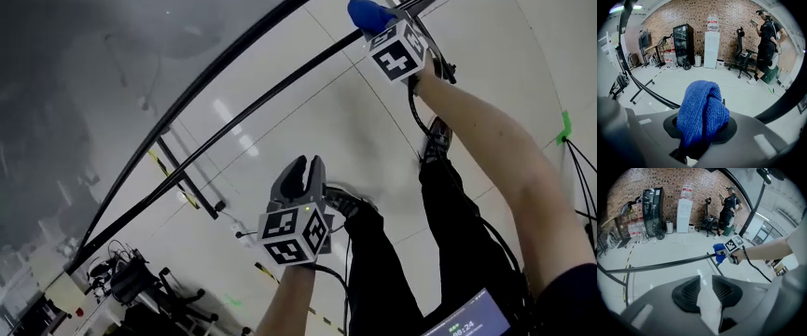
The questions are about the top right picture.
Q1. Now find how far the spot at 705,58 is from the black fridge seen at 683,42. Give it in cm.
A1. 61.3 centimeters

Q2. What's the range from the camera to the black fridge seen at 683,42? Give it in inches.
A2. 35.1 inches

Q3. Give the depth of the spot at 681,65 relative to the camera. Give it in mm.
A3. 1267 millimeters

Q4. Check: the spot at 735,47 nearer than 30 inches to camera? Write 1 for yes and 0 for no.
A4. 0

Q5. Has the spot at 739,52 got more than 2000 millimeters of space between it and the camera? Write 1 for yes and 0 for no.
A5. 0

